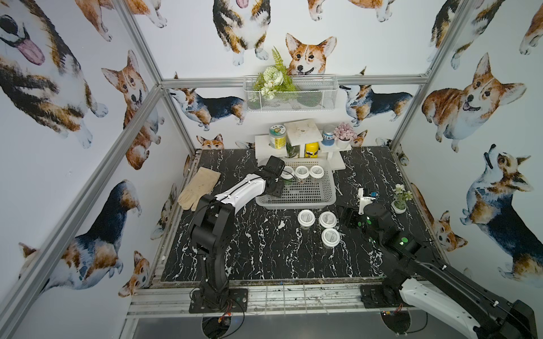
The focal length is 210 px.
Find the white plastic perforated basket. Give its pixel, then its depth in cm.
(309, 194), 103.7 cm
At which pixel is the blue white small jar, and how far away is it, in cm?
(328, 139), 99.4 cm
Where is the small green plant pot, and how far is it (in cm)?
(292, 151), 112.0 cm
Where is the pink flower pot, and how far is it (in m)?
(344, 134), 0.942 m
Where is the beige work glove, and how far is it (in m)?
(203, 183), 1.085 m
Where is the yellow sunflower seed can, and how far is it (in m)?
(278, 133), 0.964 m
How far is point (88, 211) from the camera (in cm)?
55.2
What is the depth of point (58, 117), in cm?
51.4
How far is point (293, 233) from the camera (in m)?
0.914
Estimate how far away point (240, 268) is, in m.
0.826
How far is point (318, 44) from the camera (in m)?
0.857
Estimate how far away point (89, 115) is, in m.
0.599
